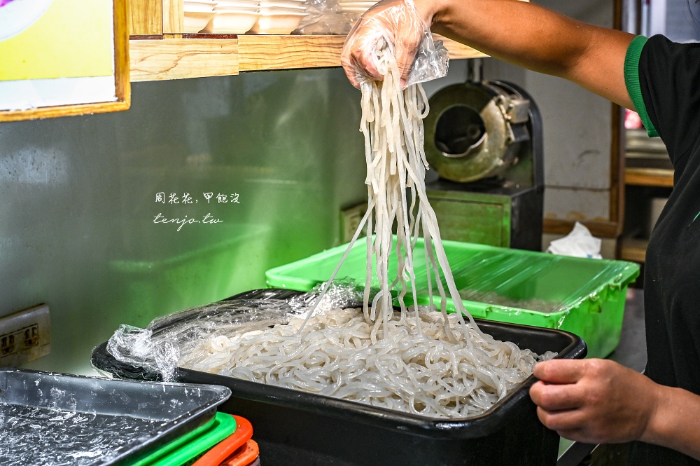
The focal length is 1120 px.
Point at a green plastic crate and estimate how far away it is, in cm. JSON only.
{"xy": [500, 286], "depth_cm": 177.0}
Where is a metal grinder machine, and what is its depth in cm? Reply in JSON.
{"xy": [486, 165], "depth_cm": 216.3}
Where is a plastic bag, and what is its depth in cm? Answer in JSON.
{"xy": [211, 324], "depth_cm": 149.1}
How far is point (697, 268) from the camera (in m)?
1.30
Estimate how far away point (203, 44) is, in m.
1.28
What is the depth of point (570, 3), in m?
2.92
